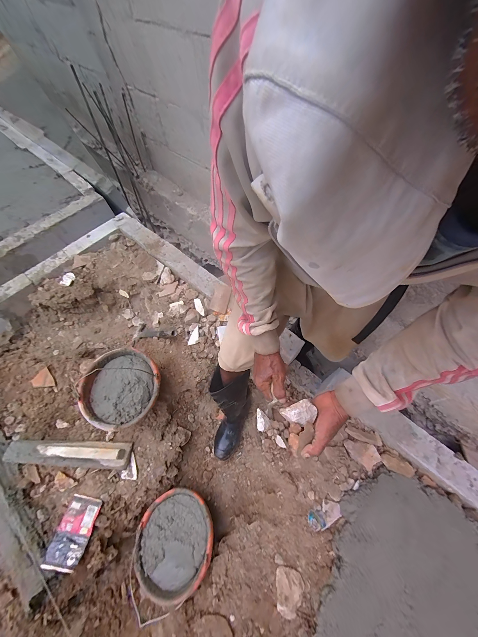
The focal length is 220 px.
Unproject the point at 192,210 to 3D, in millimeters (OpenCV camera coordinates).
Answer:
(-261, -611, 1252)

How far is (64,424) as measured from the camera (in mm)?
811

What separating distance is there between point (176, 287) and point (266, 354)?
767 mm

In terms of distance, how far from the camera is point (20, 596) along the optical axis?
0.617 metres

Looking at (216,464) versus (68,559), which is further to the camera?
(216,464)

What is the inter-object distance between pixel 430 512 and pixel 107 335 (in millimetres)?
1417

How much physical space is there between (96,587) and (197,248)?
1472mm

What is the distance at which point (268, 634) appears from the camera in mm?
584

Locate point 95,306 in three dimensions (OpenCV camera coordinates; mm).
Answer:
(-733, -62, 1134)

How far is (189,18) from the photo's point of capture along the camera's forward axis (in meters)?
0.700

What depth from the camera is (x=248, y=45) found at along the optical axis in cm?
13.3

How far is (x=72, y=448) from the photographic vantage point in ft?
2.347

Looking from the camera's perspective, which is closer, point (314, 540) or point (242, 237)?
point (242, 237)

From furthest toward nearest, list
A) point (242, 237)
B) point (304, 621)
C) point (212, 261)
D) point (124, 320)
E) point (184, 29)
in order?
point (212, 261)
point (124, 320)
point (184, 29)
point (304, 621)
point (242, 237)

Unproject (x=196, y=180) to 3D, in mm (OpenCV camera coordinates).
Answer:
(-229, -740, 1191)

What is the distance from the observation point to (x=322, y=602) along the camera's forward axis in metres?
0.583

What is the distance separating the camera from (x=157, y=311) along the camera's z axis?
106.3 centimetres

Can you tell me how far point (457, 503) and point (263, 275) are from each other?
0.905 m

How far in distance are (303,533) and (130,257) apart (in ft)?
4.421

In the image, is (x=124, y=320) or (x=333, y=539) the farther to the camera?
(x=124, y=320)

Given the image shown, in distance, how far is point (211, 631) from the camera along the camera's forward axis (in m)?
0.592

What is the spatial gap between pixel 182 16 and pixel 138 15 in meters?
0.218

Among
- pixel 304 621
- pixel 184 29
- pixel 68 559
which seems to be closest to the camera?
pixel 304 621
